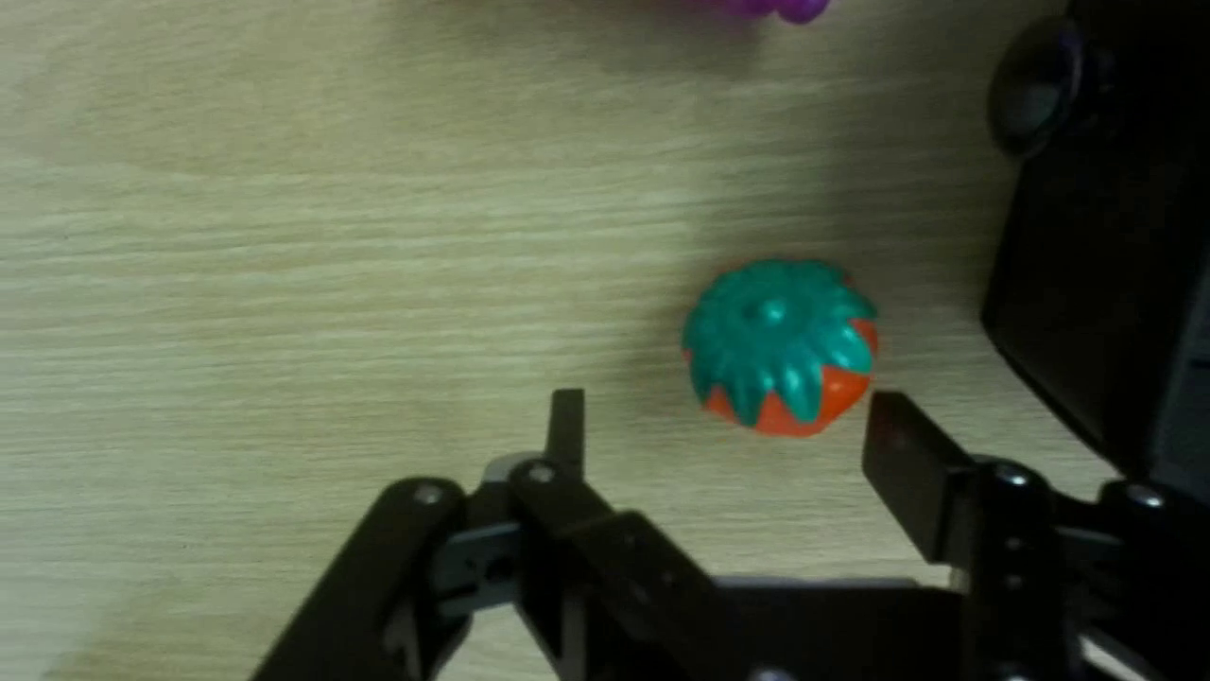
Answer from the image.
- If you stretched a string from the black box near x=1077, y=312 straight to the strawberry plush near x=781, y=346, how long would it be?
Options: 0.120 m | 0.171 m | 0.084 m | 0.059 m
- 0.059 m
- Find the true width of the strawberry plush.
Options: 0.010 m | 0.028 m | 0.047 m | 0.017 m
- 0.047 m
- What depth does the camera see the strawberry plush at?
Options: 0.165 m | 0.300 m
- 0.165 m
